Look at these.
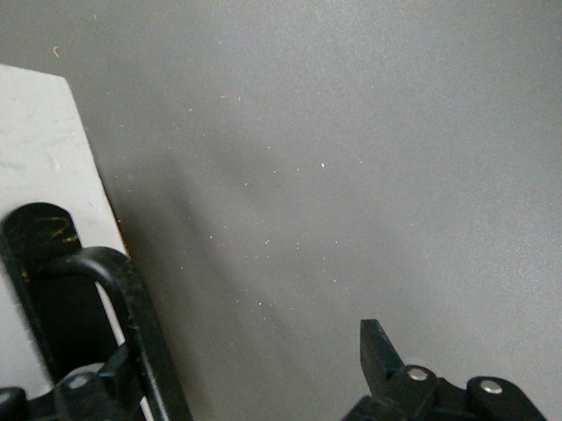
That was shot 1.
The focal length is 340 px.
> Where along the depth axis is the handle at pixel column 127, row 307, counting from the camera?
Around 12.2 centimetres.
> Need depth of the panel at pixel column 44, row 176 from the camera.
Estimated at 14.0 centimetres.
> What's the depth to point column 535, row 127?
Looks like 22.9 centimetres.
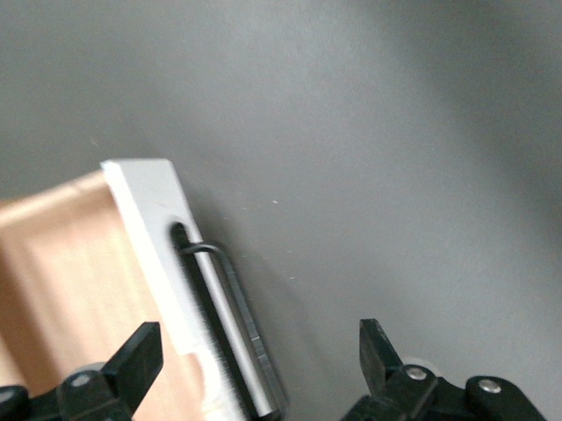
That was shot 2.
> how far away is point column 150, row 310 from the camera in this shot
The camera is 30.2 centimetres from point column 150, row 310.
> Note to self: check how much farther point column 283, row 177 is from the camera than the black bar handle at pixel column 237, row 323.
11.8 centimetres.
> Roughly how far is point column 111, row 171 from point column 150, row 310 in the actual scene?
I'd say 14.0 centimetres.
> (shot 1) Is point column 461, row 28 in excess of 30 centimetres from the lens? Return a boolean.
False
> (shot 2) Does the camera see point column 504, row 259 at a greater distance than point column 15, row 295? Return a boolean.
True
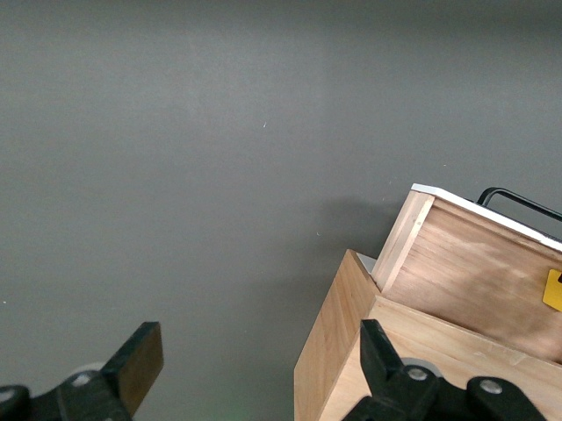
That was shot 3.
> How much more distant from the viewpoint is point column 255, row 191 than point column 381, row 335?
Roughly 43.6 centimetres.
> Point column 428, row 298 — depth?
46.3 centimetres.
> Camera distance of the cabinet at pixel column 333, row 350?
Its depth is about 45.5 centimetres.
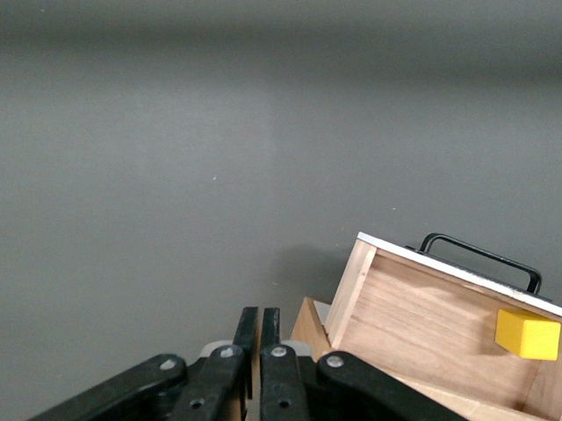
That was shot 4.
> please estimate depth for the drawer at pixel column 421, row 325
45.9 centimetres, roughly.
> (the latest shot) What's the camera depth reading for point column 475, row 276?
Point column 475, row 276 sits about 39.5 centimetres away.
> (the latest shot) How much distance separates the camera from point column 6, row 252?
That's 54.6 centimetres.
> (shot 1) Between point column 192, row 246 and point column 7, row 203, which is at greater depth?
Probably point column 192, row 246.
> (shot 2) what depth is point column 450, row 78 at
It's roughly 34.6 centimetres from the lens.
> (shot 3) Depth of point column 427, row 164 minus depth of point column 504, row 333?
Estimated 8.7 centimetres.
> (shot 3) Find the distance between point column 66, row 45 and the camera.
It's 53.3 centimetres away.
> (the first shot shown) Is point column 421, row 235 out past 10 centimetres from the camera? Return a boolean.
True
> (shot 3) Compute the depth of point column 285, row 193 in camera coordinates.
Close to 56.7 centimetres.
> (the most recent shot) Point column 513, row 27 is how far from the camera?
Estimated at 55.6 centimetres.
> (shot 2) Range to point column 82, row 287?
About 30.7 centimetres from the camera.
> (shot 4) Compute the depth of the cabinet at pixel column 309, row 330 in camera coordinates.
47.2 centimetres.
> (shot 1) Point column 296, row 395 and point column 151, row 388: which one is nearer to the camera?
Point column 151, row 388 sits closer.
